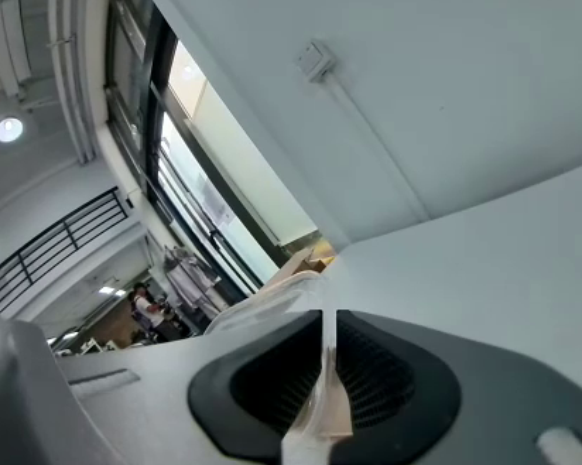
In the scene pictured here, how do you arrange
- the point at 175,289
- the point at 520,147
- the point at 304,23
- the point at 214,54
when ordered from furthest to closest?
the point at 175,289, the point at 214,54, the point at 304,23, the point at 520,147

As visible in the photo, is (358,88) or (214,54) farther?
(214,54)

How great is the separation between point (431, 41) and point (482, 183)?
34.0 cm

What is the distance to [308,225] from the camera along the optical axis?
145.5 centimetres

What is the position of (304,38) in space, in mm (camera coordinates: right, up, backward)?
(16, 508, -425)

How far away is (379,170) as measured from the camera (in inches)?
20.53

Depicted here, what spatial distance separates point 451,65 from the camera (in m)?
0.271

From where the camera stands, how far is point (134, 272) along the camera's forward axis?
4.273 metres

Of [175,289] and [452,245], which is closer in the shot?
[452,245]

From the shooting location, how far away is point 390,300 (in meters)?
0.350

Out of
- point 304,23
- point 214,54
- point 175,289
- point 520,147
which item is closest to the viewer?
point 520,147

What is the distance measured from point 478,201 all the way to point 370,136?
1.052 ft

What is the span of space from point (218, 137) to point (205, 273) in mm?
2302

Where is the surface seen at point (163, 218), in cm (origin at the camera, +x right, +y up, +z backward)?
(-258.1, 23.2, -405.5)

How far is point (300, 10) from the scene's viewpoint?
37.9 centimetres

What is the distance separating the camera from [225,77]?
648 mm

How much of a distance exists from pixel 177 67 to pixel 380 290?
2147mm

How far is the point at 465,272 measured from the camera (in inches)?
10.15

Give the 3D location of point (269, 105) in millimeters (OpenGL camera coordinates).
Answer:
(-83, 412, -623)

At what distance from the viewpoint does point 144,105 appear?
1.825 meters

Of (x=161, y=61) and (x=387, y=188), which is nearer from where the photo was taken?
(x=387, y=188)

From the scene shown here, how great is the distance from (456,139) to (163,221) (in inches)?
188.85

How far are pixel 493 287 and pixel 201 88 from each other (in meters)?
1.887
